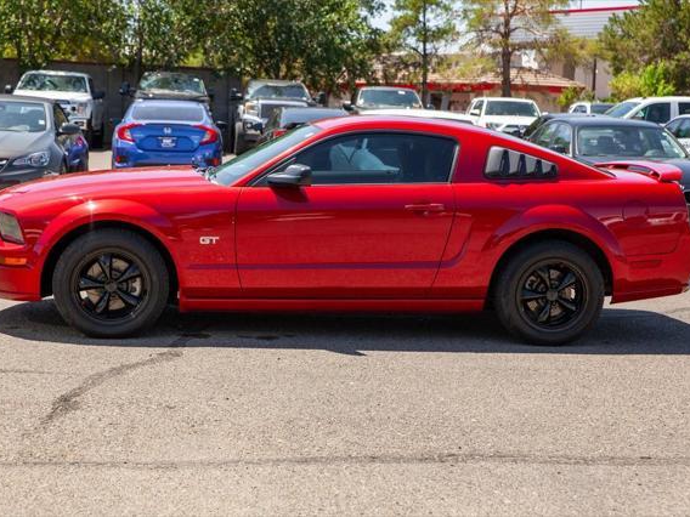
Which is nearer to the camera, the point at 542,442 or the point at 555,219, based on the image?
the point at 542,442

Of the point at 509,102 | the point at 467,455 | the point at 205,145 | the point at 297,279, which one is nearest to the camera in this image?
the point at 467,455

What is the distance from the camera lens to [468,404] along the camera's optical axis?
6.06 m

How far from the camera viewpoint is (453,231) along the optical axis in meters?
7.42

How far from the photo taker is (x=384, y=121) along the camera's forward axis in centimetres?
764

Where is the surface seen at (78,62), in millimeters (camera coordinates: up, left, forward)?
(6083, 8267, 34961)

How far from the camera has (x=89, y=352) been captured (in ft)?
23.0

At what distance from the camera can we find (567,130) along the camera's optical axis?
14063 mm

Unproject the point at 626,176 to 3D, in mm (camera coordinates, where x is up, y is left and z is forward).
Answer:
(572, -1963, 7904)

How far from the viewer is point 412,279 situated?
744cm

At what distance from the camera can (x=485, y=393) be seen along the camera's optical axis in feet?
20.7

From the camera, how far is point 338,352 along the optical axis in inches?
284

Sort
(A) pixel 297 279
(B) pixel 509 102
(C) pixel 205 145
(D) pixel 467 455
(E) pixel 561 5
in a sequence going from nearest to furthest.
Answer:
(D) pixel 467 455, (A) pixel 297 279, (C) pixel 205 145, (B) pixel 509 102, (E) pixel 561 5

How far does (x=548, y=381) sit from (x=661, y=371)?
84cm

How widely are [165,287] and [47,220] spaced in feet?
2.85

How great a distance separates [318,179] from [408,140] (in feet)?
2.21

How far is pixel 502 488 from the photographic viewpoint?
15.7 feet

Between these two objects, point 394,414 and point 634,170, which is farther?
point 634,170

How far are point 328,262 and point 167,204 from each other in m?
1.11

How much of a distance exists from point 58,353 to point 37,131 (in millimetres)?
7621

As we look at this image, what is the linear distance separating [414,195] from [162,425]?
2.60 m

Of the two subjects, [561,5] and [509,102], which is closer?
[509,102]

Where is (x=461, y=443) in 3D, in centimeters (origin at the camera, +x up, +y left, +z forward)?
(-88, -55, 539)
